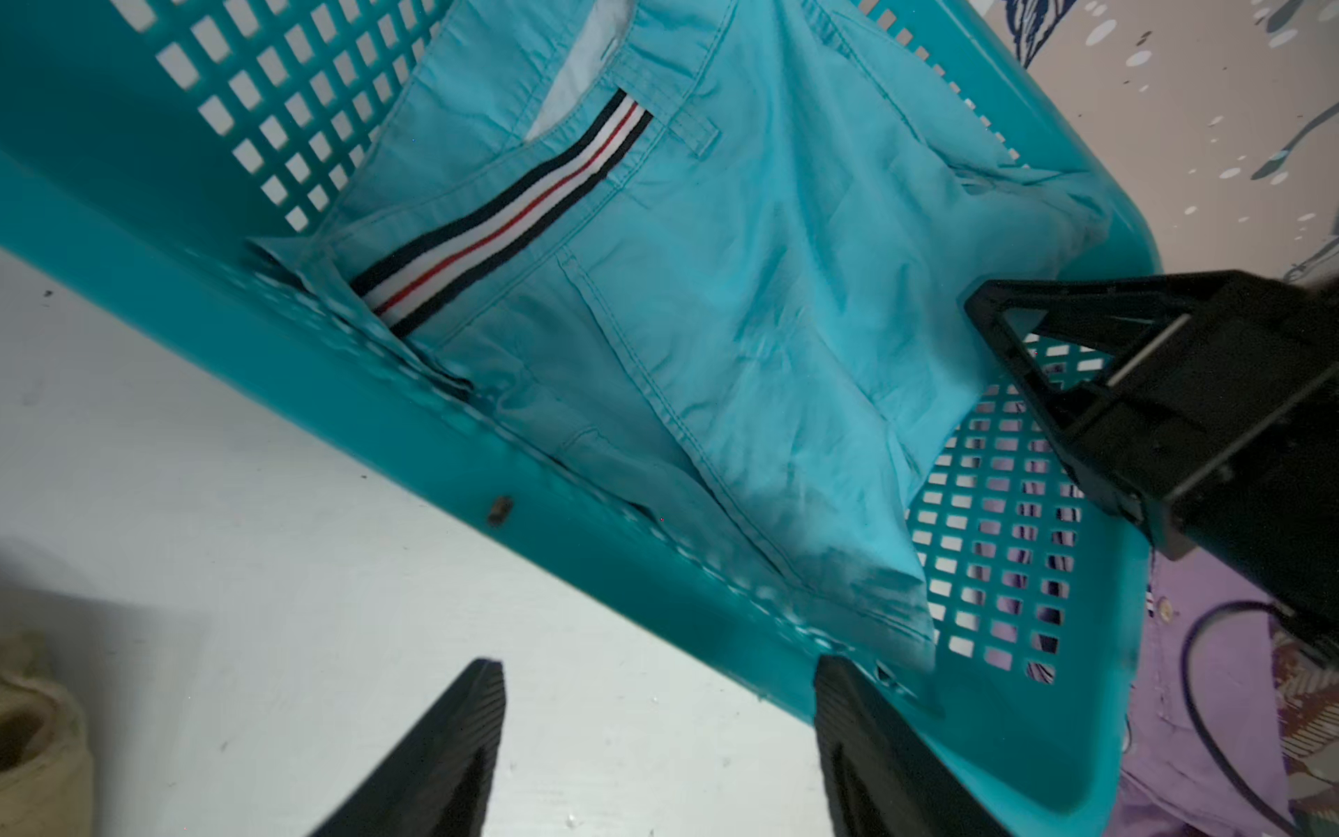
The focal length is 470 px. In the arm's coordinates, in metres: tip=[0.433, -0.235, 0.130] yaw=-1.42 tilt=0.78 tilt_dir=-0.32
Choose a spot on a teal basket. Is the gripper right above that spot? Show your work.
Teal basket: at (192, 117)
Where the gripper would land: (551, 593)
Offset right in the picture ≈ -0.111 m
Offset up in the picture ≈ 0.123 m
Picture right, in the arm's axes = (cos(yaw), sin(yaw)) = (cos(-1.42), sin(-1.42)) = (0.150, -0.989)
Picture up, in the arm's axes = (-sin(yaw), cos(yaw)) = (0.989, 0.150)
Move = offset right × picture right + offset up × picture up = -0.111 × (0.150, -0.989) + 0.123 × (0.989, 0.150) = (0.105, 0.128) m
Goal = tip + move = (0.433, -0.235) + (0.105, 0.128) = (0.538, -0.107) m
Length of the move = √(0.105² + 0.128²) = 0.166 m
Lined up (within 0.02 m)? 0.166 ≥ 0.02, so no
